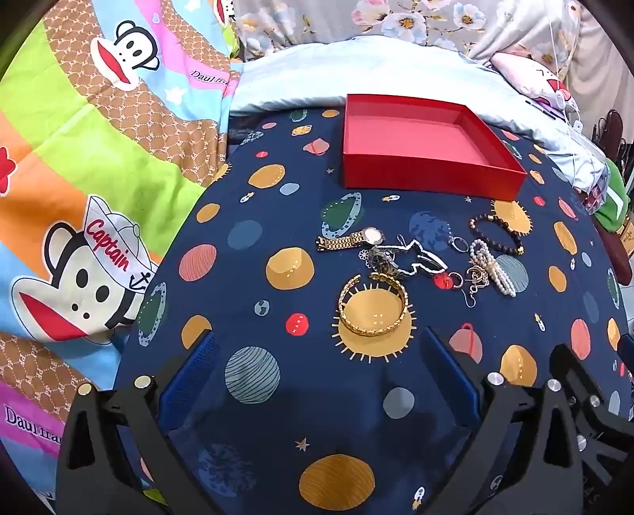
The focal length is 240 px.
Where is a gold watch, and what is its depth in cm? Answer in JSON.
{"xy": [373, 237], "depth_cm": 23.2}
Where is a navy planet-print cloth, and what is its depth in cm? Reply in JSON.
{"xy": [309, 417], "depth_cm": 15.1}
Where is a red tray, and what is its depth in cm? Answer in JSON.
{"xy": [399, 142], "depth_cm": 34.2}
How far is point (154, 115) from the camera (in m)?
0.323
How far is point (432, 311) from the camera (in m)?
0.189
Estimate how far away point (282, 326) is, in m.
0.196
